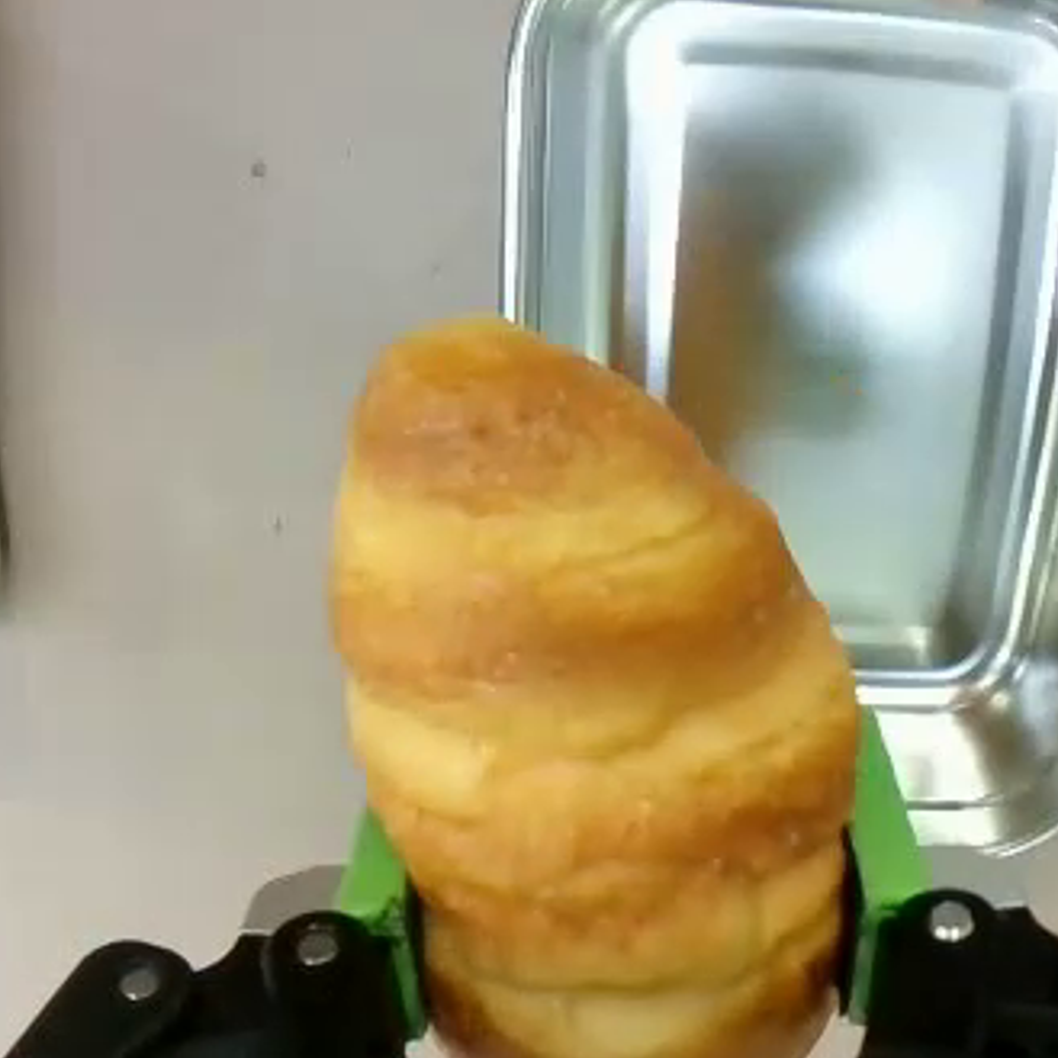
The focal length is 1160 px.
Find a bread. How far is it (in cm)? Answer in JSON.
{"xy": [606, 702], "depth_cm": 10.8}
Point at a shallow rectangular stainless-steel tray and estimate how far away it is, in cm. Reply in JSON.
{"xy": [898, 236], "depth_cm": 23.9}
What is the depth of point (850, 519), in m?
0.263
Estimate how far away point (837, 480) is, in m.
0.259
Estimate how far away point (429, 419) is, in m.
0.113
